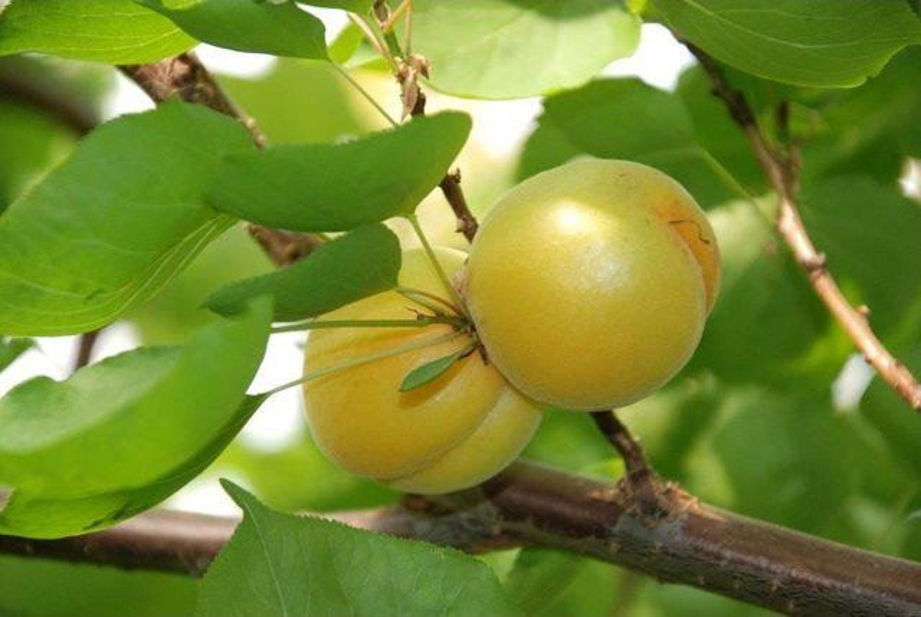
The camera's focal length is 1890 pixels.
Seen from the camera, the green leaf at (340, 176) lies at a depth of 31cm.
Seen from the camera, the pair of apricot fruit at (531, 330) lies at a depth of 34cm.
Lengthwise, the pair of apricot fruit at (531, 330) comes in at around 8cm.
